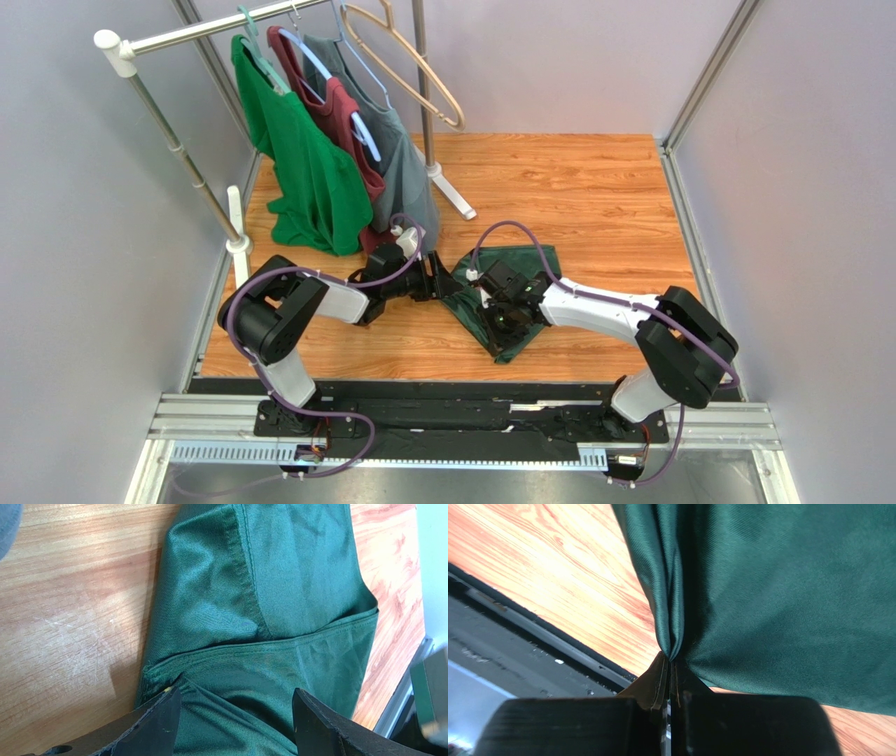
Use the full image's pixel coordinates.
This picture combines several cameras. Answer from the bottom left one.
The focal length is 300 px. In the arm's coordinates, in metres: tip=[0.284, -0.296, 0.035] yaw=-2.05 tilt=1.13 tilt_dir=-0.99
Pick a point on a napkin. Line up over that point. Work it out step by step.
Napkin: at (269, 594)
Where the gripper would land: (203, 693)
Error right in the image ≈ 0.053 m
Error up in the image ≈ 0.065 m
Image right, in the arm's axes = (cos(yaw), sin(yaw)) = (cos(-2.05), sin(-2.05)) = (-0.461, -0.887)
Image up, in the arm's axes = (-sin(yaw), cos(yaw)) = (0.887, -0.461)
Move = error right * image right + error up * image up = 0.053 * (-0.461, -0.887) + 0.065 * (0.887, -0.461) = (0.033, -0.077) m
Goal = tip + move = (0.284, -0.296) + (0.033, -0.077) = (0.317, -0.373) m
Length of the move = sqrt(0.033^2 + (-0.077)^2) = 0.084 m
Lined up before the move (within 0.02 m)? 0.084 >= 0.02, so no
